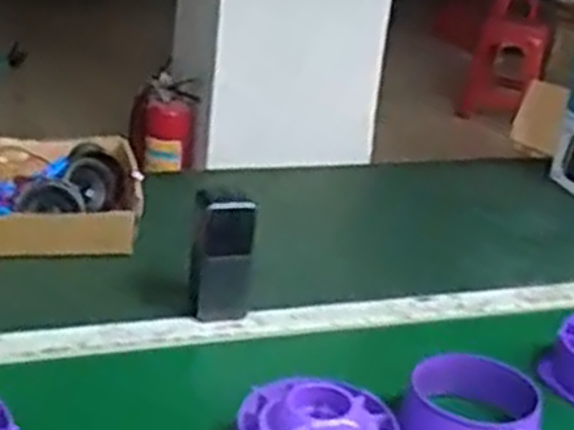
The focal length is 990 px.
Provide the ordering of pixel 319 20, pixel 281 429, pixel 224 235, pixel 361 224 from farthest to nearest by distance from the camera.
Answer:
pixel 319 20
pixel 361 224
pixel 224 235
pixel 281 429

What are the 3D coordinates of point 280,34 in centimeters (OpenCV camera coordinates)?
(-1.7, -46.8, 255.1)

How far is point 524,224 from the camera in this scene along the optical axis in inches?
54.47

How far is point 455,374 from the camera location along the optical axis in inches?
33.96

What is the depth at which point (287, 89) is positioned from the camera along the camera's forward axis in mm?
2581

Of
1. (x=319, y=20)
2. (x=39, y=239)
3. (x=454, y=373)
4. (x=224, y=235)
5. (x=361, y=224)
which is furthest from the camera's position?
(x=319, y=20)

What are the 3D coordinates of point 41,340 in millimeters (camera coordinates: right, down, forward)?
(-235, 120, 949)

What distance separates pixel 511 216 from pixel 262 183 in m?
0.36

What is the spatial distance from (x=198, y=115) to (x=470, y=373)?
6.388 feet

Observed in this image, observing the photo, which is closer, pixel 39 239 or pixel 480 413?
pixel 480 413

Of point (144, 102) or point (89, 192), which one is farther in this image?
point (144, 102)

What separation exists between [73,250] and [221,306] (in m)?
0.20

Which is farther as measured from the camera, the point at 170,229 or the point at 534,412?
the point at 170,229

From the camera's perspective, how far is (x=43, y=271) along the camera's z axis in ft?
3.55

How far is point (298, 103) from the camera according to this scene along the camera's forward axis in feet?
8.50

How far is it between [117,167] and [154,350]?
31.5cm

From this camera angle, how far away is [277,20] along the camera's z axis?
8.317 ft

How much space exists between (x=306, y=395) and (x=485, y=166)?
0.77 m

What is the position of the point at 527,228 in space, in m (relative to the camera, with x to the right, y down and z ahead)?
(0.337, 0.018, 1.376)

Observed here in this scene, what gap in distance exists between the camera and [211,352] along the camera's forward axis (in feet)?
3.24

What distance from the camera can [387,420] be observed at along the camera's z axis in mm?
814

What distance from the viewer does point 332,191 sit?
135.9 cm

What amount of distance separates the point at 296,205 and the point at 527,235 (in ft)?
1.07
